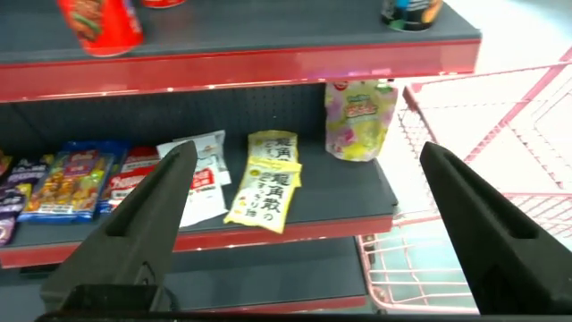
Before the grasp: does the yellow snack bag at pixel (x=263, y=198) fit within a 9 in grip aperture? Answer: yes
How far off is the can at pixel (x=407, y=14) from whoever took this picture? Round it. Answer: 13 in
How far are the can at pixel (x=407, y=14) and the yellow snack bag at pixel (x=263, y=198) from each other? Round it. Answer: 18 in
